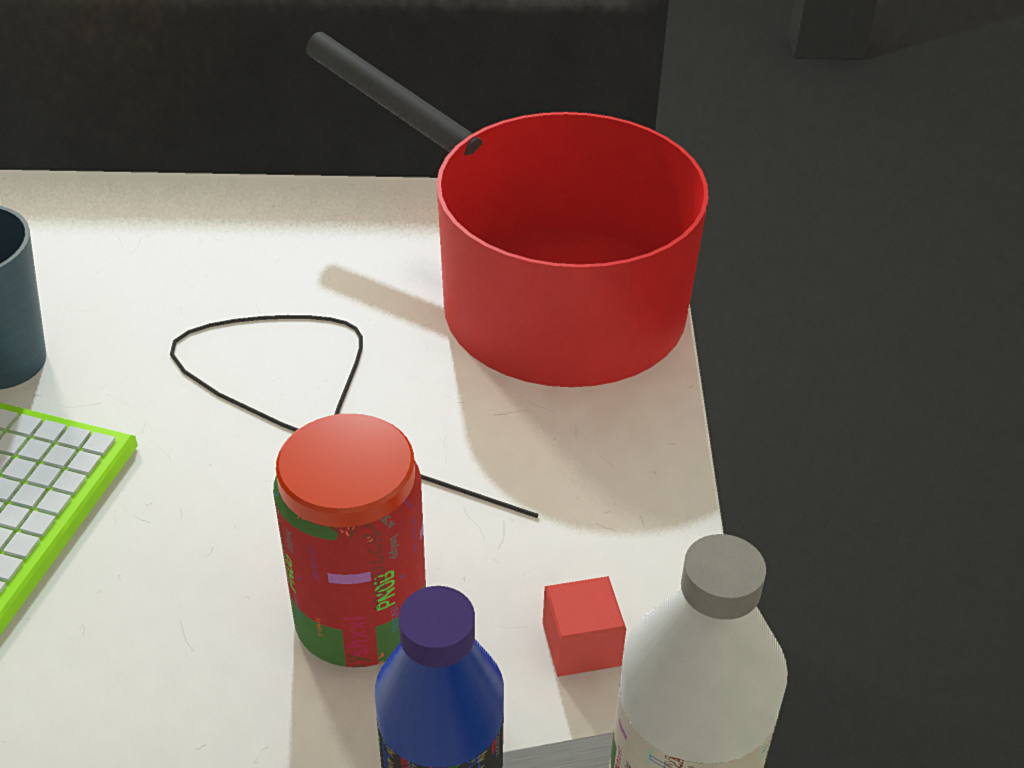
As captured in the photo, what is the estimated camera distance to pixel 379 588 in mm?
728

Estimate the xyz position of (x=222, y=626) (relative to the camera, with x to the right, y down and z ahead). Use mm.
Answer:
(-179, 150, 800)

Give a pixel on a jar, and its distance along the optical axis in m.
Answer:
[350,535], 0.693 m

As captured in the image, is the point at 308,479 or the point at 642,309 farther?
the point at 642,309

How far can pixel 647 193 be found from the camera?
3.427 feet

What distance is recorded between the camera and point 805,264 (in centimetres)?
243.0

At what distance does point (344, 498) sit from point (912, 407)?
1.645 metres

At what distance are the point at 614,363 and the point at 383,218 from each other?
0.909ft

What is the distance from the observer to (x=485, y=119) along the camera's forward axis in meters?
1.385

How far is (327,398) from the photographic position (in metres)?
0.950

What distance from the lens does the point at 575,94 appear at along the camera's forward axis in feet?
4.474

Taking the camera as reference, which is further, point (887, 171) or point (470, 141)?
point (887, 171)

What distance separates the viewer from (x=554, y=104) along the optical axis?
1372mm

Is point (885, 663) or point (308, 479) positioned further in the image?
point (885, 663)

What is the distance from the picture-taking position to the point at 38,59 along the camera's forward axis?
1340 millimetres

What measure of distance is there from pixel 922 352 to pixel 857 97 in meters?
0.856

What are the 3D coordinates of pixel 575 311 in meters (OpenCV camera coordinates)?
(0.045, -0.051, 0.911)

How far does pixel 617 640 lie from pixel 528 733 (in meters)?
0.075
